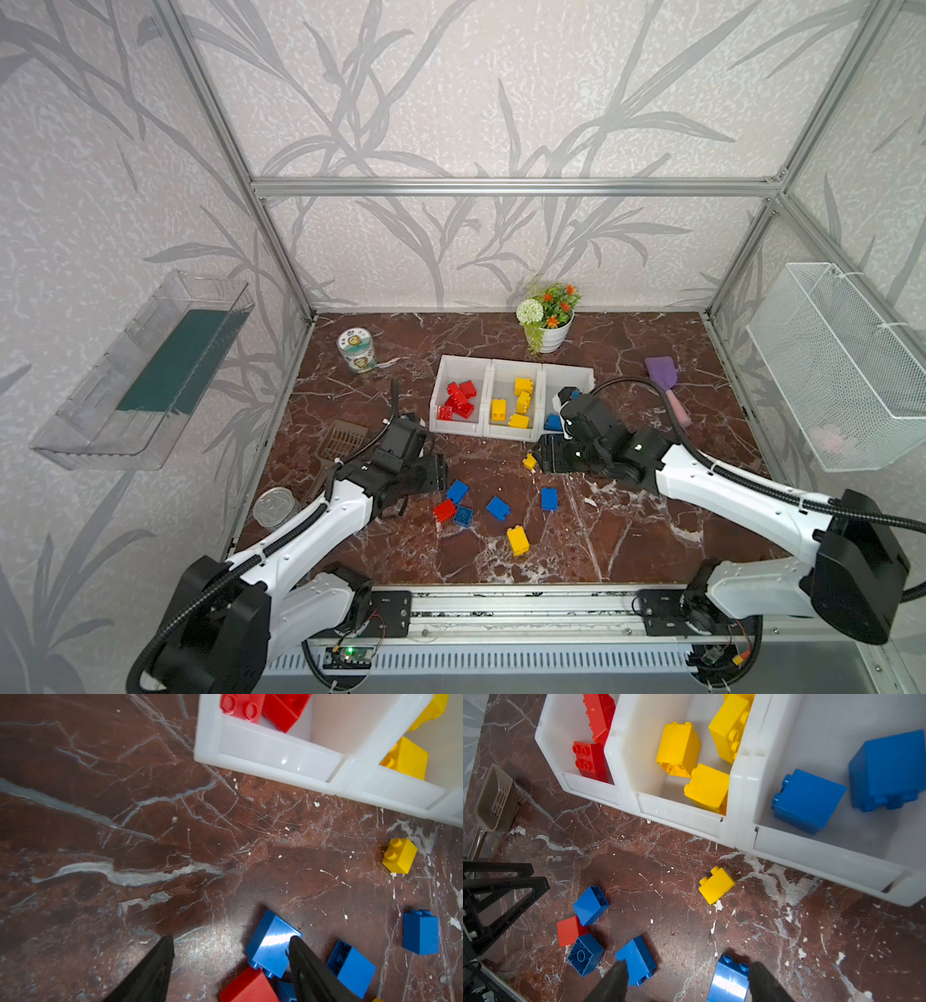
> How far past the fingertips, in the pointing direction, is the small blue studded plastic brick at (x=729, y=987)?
5.2 centimetres
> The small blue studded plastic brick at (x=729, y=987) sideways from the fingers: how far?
4.2 centimetres to the right
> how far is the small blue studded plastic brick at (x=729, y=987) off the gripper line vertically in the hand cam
9.7 centimetres down
